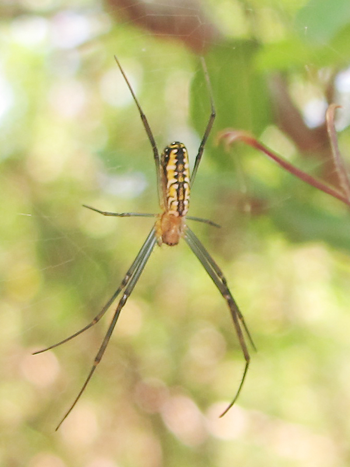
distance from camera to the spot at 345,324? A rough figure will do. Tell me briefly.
Along the camera's viewing axis, the spot at 345,324 is 20 cm out.

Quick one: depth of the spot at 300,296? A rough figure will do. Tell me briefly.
From where the picture was taken, the spot at 300,296 is about 19 cm away.

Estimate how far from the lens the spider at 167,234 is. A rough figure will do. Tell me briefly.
Relative to the camera, the spider at 167,234 sits at a depth of 14 cm.

